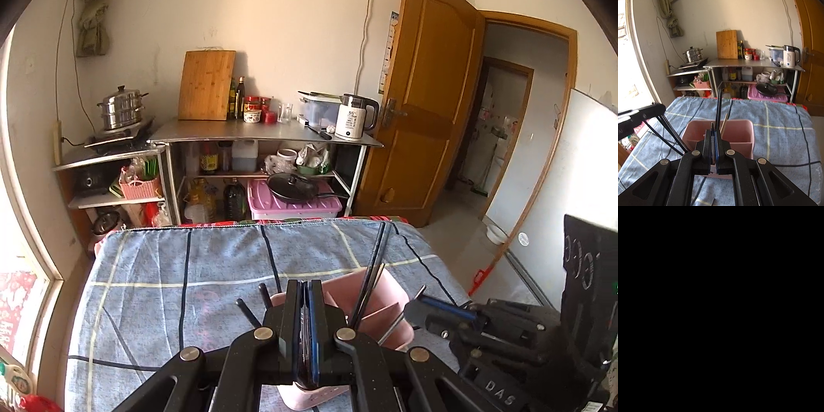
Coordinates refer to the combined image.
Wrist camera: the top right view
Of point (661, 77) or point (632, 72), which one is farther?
point (632, 72)

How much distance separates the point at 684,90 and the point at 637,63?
3.171ft

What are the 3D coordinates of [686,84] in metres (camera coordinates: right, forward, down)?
(-0.532, 1.477, -0.286)

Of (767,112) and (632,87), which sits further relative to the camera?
(632,87)

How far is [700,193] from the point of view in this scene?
0.614 ft

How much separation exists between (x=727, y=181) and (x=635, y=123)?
26.0 centimetres

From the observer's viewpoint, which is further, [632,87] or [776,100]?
[632,87]

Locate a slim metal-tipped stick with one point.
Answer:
(712, 127)

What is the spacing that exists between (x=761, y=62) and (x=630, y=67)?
299.7 cm

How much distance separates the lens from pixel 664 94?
4.501 feet

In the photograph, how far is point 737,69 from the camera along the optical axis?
4.610 ft

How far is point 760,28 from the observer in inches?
40.94

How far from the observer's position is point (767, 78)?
1297 millimetres

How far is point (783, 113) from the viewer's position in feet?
1.273

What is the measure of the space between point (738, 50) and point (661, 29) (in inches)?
48.52

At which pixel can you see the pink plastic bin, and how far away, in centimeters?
(738, 128), 22.4 centimeters

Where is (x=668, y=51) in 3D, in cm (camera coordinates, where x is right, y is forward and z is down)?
(-80.2, 127.6, -83.4)

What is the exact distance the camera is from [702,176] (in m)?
0.233

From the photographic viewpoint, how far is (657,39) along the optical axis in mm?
1033
